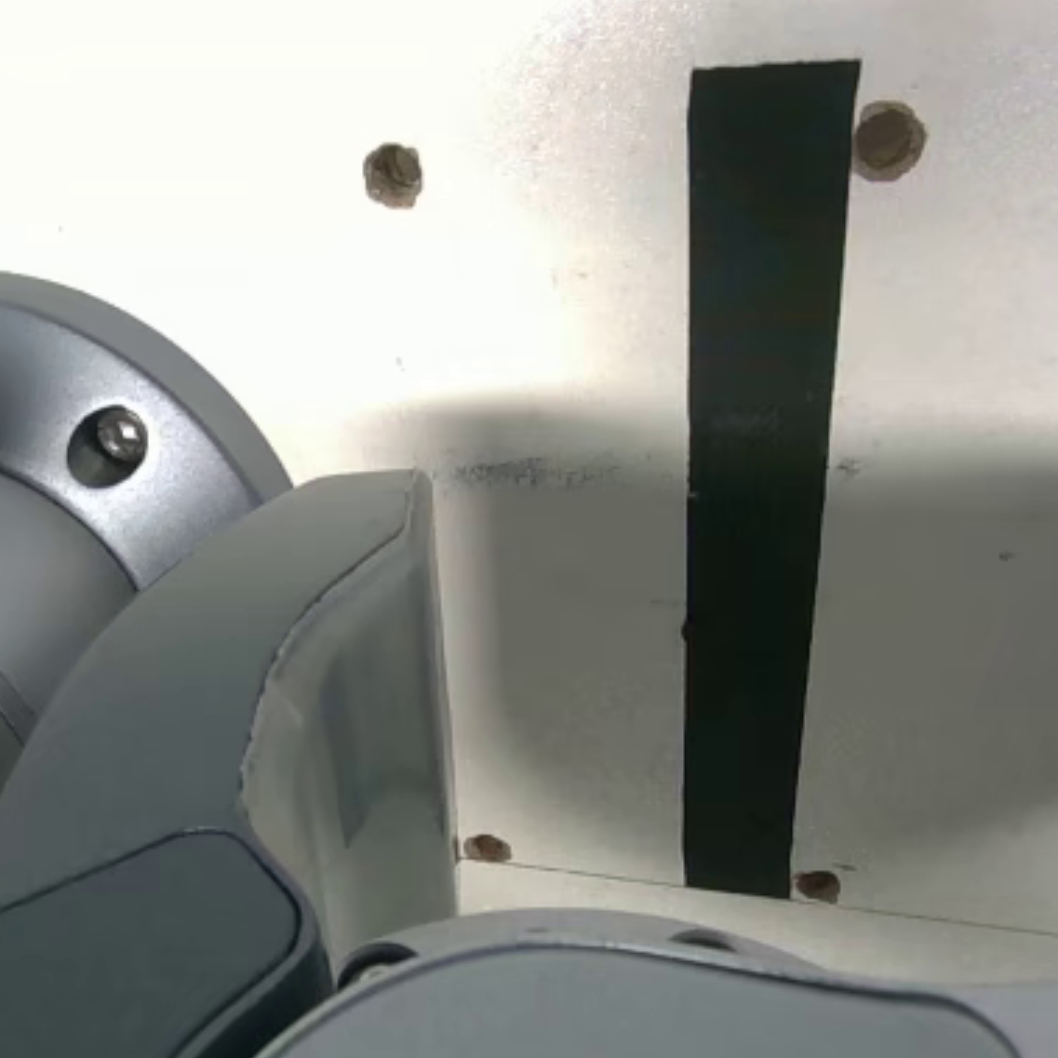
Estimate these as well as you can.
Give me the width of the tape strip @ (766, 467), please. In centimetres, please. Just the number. 2.0
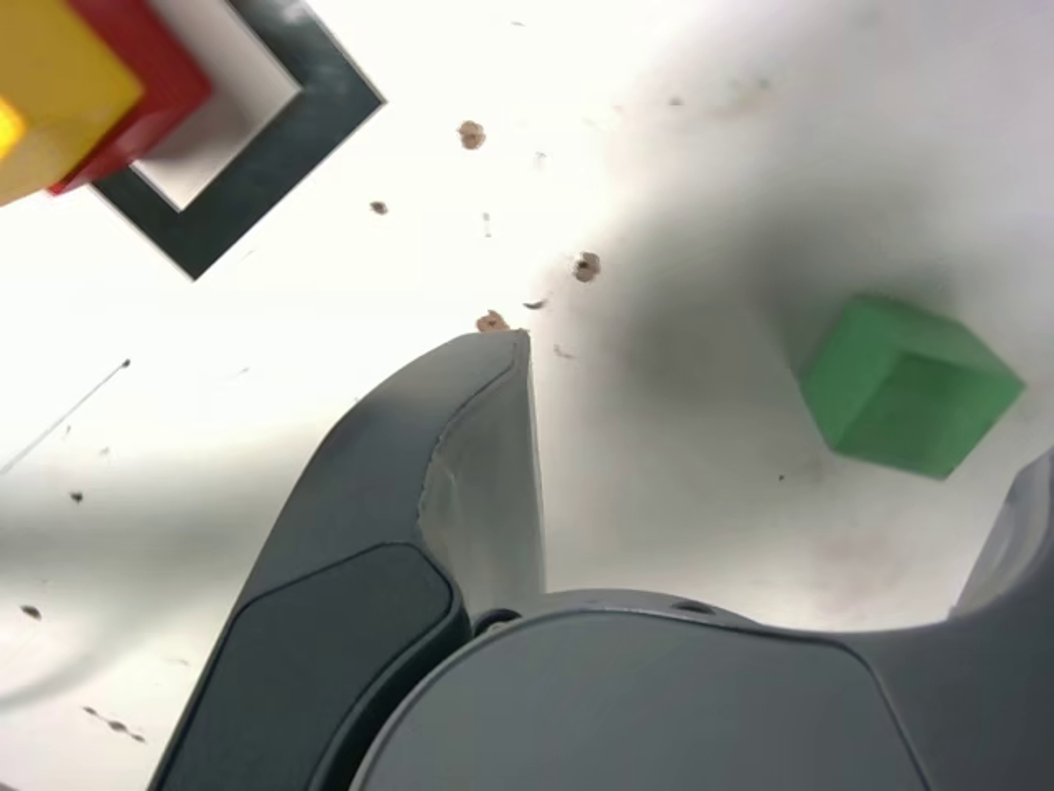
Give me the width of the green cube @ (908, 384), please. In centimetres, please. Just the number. 5.7
